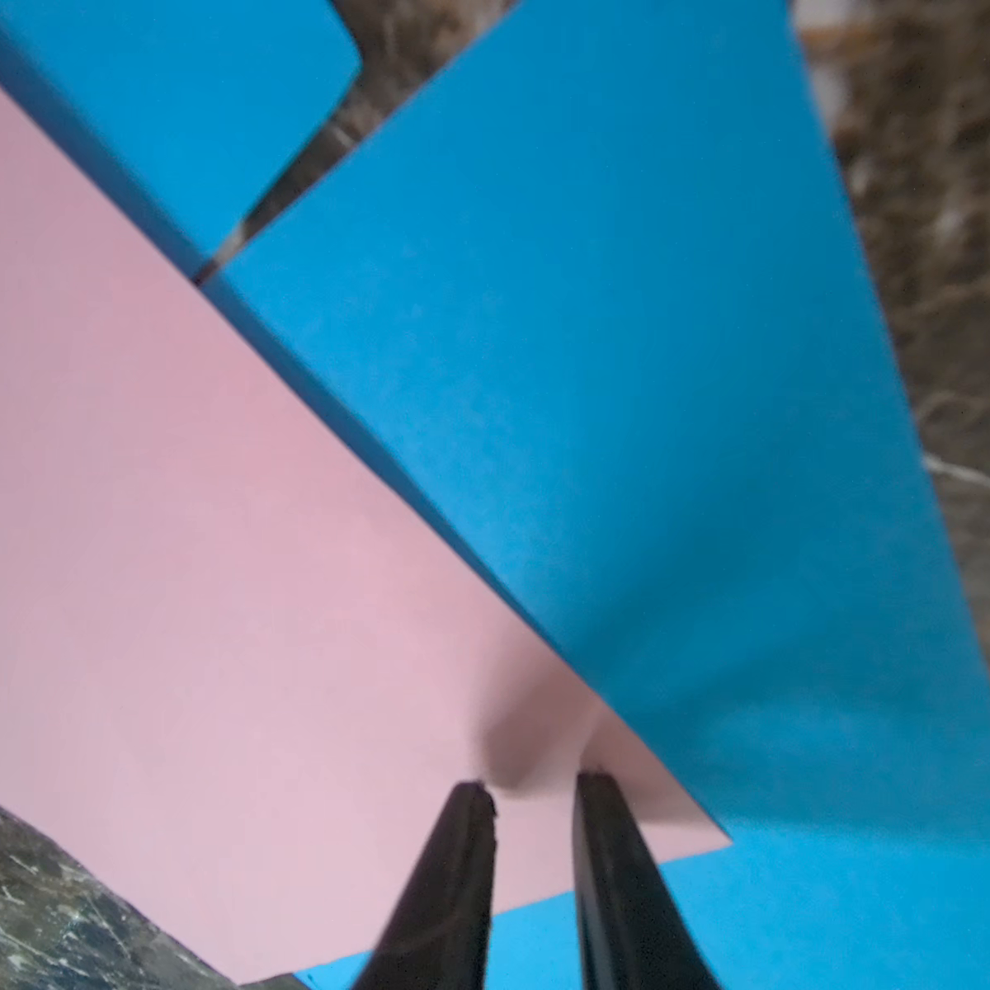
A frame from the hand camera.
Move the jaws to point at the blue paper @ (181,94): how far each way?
Needs 3.9 centimeters left and 9.7 centimeters up to point at the blue paper @ (181,94).
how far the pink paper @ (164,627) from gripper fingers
7.2 centimeters from the fingertips.
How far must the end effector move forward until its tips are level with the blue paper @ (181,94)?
0.9 centimeters more.
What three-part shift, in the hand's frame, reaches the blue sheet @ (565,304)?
Approximately 0.3 centimeters right, 7.8 centimeters up and 0.0 centimeters forward.
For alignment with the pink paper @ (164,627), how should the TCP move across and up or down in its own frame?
The in-plane displacement from the gripper axis to the pink paper @ (164,627) amounts to 6.6 centimeters left and 2.4 centimeters up.
